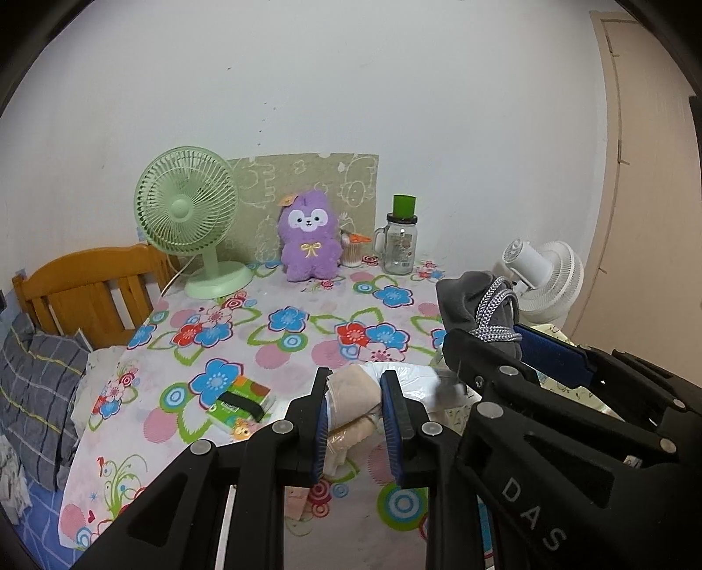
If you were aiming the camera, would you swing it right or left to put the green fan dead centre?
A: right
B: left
B

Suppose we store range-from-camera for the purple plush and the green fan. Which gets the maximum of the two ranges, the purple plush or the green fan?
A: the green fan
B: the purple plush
B

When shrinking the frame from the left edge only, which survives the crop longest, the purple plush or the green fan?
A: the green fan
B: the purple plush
B

